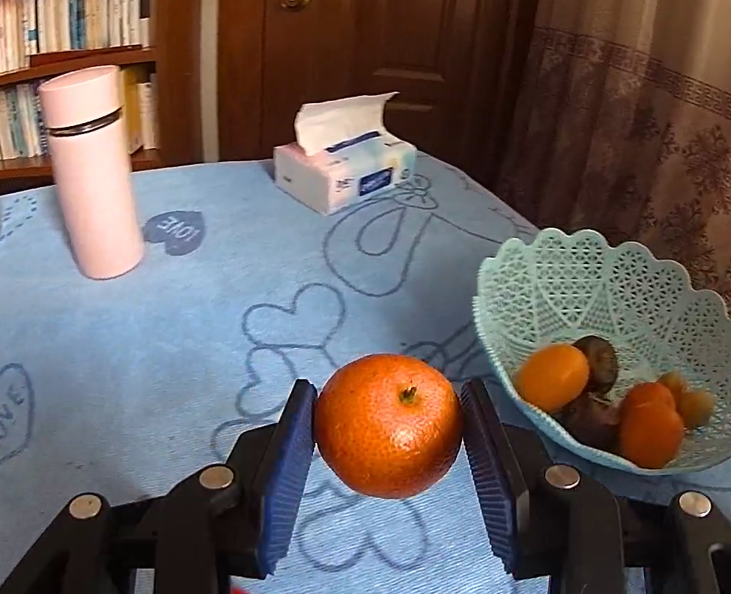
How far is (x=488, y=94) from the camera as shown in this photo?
1.103 m

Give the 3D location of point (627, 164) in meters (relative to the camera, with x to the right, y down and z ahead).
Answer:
(0.516, -0.257, 0.760)

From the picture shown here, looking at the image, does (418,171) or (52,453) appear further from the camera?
(418,171)

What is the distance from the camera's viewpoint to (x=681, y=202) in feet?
2.390

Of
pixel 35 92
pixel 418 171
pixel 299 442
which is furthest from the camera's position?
pixel 35 92

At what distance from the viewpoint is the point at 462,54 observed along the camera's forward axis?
1.039 meters

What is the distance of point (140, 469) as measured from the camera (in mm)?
209

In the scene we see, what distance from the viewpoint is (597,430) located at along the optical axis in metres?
0.222

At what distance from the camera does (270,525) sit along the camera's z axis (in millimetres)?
70

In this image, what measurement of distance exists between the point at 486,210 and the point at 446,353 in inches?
8.71

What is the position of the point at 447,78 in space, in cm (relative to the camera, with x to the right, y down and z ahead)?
(21.1, -57.1, 107.6)

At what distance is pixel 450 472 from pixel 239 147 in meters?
1.131

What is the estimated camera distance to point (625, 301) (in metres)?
0.325

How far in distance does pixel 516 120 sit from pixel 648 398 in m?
0.941

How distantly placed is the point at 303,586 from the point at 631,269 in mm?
324

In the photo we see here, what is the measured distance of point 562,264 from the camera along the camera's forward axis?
0.333 metres

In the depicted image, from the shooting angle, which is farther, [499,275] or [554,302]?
[554,302]

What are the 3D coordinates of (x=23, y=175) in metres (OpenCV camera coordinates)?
(-0.928, -0.308, 0.932)

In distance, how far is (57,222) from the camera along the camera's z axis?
378 millimetres

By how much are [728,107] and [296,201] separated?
2.572 ft

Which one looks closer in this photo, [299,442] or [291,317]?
[299,442]

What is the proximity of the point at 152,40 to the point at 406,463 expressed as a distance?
1065 millimetres

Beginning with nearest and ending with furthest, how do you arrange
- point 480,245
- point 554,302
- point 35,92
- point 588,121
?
point 554,302 → point 480,245 → point 588,121 → point 35,92
